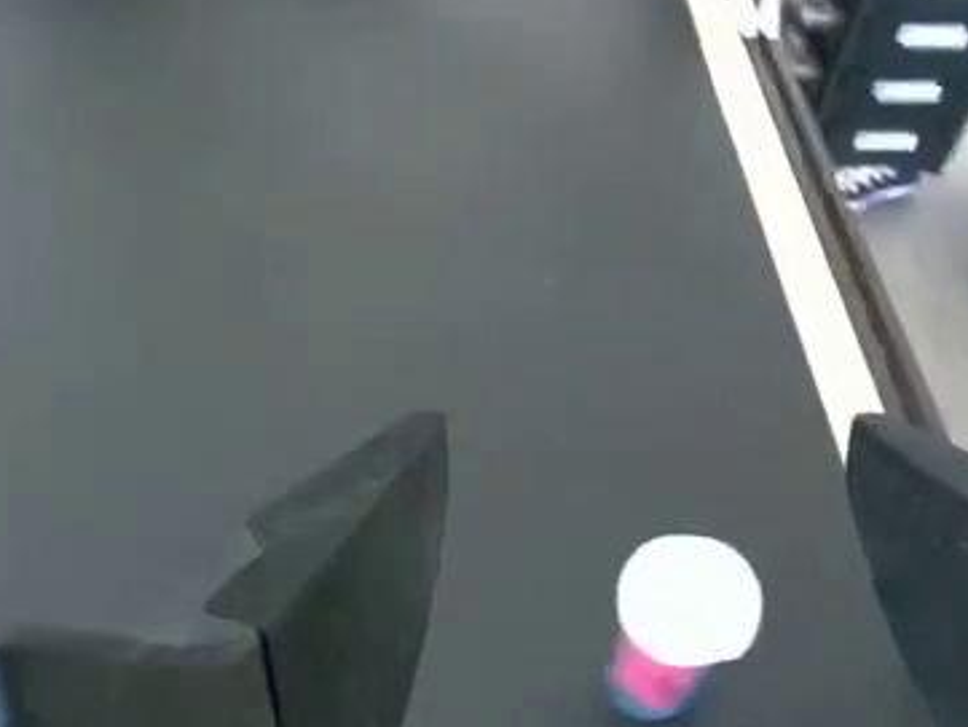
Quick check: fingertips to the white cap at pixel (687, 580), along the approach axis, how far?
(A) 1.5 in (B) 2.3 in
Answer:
B
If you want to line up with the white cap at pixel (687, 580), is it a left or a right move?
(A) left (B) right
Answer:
B
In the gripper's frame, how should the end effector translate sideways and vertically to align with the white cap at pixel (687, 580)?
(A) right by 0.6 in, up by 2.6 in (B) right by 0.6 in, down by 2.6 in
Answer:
B
